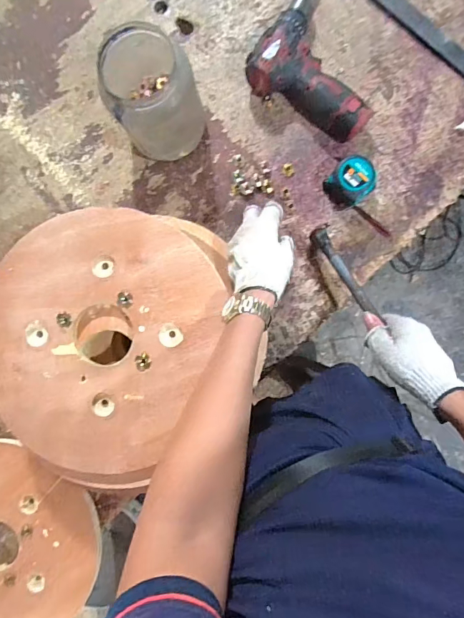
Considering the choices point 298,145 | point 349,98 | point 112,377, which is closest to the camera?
point 112,377

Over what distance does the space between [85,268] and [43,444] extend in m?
0.225

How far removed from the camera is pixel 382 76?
0.606m

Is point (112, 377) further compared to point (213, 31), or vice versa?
point (213, 31)

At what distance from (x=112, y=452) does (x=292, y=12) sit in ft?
2.122

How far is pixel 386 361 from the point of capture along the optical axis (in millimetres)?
487

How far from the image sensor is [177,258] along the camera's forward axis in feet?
1.615

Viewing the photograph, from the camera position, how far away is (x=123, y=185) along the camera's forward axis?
0.634 meters

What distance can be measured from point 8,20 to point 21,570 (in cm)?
86.9

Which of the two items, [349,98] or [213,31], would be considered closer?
[349,98]

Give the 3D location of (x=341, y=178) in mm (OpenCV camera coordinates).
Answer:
(156, -186, 571)

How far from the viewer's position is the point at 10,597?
2.053 feet

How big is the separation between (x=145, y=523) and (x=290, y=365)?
0.523m

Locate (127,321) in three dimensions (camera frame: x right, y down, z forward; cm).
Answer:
(-13.0, 1.6, 50.1)

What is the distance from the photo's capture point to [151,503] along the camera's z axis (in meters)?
0.326

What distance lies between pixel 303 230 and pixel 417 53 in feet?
1.035

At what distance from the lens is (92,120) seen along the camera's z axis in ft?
2.069

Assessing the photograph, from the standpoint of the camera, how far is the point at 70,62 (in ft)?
2.076

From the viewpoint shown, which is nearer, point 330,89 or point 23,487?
point 330,89

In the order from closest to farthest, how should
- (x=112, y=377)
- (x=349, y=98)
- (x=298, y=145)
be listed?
(x=112, y=377)
(x=349, y=98)
(x=298, y=145)

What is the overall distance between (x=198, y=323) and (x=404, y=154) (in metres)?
0.407

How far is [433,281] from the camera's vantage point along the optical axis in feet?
4.233

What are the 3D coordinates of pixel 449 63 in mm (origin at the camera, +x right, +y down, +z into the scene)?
(325, -368, 601)
